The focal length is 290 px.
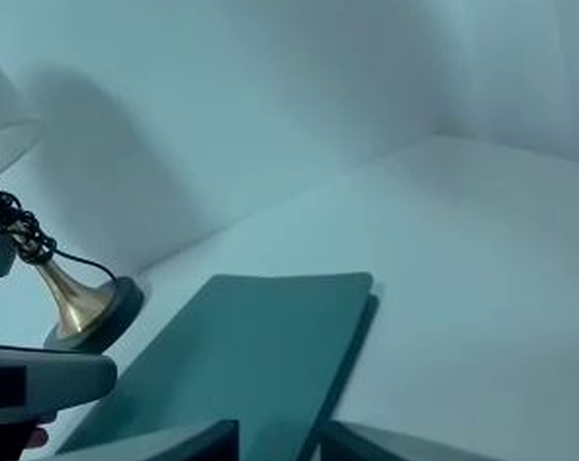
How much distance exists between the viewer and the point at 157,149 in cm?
34.5

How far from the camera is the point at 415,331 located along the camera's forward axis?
14.6 centimetres

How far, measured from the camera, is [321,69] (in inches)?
14.13

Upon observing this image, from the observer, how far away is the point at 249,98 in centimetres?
35.2

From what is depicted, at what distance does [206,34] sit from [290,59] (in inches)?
4.11

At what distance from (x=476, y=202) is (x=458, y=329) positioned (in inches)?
5.40

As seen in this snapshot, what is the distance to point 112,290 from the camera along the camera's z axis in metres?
0.299

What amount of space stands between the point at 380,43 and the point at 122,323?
0.461m

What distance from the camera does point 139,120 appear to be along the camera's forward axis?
1.078 feet

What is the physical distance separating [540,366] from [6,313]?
62.6 cm

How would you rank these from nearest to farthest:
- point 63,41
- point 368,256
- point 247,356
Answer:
1. point 247,356
2. point 368,256
3. point 63,41

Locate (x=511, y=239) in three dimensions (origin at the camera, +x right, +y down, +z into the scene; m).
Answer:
(0.150, 0.002, 0.175)

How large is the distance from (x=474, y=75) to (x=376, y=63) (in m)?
0.167

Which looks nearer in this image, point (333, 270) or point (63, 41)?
point (333, 270)

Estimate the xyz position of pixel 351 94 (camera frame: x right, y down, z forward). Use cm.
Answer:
(8.1, -18.0, 37.8)

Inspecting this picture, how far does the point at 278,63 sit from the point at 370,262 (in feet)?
0.901

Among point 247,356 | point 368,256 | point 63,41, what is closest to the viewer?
point 247,356

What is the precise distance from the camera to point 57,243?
344 millimetres

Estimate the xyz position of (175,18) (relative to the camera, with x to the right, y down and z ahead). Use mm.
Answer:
(-129, -252, 301)

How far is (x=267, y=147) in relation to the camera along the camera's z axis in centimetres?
37.7

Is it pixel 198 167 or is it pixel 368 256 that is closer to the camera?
pixel 368 256

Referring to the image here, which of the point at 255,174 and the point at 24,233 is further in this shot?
the point at 255,174

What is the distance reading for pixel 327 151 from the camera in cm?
39.5
